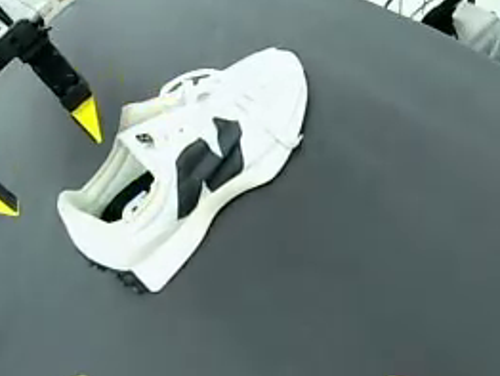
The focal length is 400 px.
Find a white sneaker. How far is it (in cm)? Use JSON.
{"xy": [218, 132], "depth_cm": 34.5}
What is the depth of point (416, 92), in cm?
37.6
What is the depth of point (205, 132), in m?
0.336
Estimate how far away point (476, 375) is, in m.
0.249
